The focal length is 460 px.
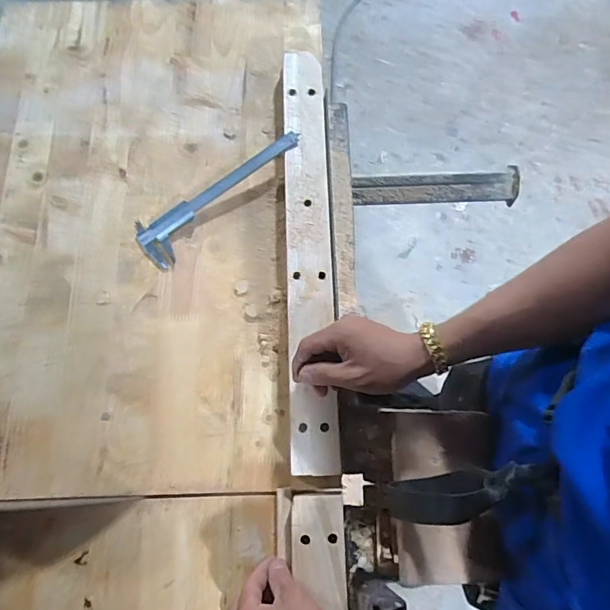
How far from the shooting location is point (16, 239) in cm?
56.6

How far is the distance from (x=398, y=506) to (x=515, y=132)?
4.626 ft

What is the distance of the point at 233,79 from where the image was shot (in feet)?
2.08

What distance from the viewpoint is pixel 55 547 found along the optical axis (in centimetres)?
46.5

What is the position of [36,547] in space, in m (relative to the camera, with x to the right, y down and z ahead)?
(-0.271, 0.245, 0.465)

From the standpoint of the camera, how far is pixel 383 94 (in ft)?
4.93

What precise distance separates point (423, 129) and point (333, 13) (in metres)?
0.63

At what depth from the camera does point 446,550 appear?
43.7 cm

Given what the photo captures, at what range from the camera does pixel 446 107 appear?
1483 mm

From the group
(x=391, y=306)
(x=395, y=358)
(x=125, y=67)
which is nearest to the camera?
(x=395, y=358)

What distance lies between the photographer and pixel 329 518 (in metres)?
0.45

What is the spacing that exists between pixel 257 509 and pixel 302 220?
0.32 metres

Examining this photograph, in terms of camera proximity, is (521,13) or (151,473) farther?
(521,13)

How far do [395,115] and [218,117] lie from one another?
1.01 metres

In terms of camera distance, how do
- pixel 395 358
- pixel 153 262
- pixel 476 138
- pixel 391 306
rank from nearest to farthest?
pixel 395 358 < pixel 153 262 < pixel 391 306 < pixel 476 138

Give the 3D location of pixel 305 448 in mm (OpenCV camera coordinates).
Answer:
(0, 143, 459)

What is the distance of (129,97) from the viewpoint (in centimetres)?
62.7

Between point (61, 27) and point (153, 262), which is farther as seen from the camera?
point (61, 27)

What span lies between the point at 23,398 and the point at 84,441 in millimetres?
88

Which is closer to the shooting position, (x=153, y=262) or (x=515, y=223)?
(x=153, y=262)

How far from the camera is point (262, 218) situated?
56.8 centimetres

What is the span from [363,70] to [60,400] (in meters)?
1.45

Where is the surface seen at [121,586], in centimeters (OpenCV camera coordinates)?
(-18.0, 27.6, 45.1)
